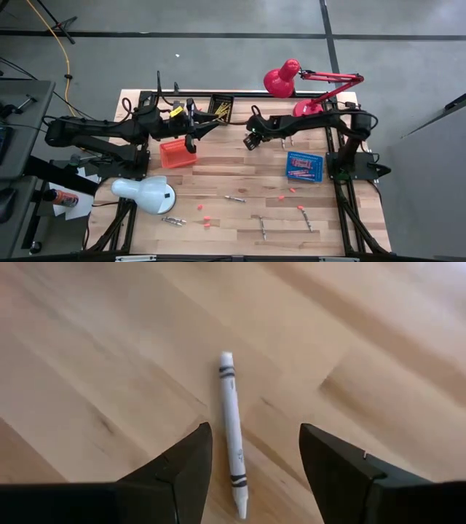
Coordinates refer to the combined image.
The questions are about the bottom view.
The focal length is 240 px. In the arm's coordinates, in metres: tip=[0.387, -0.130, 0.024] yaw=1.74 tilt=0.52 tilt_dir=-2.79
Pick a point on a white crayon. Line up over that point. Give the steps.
White crayon: at (233, 434)
Going straight down, the gripper lands at: (261, 431)
Offset right in the image ≈ -0.016 m
Offset up in the image ≈ -0.002 m
Image right, in the arm's axes = (cos(yaw), sin(yaw)) = (cos(1.74), sin(1.74)) = (-0.168, 0.986)
Image up, in the arm's axes = (-sin(yaw), cos(yaw)) = (-0.986, -0.168)
Move = offset right · image right + offset up · image up = -0.016 · (-0.168, 0.986) + (-0.002) · (-0.986, -0.168) = (0.005, -0.015) m
Goal = tip + move = (0.387, -0.130) + (0.005, -0.015) = (0.392, -0.145) m
Distance to move = √(0.005² + (-0.015)²) = 0.016 m
Lined up before moving (within 0.02 m)? 0.016 < 0.02, so yes
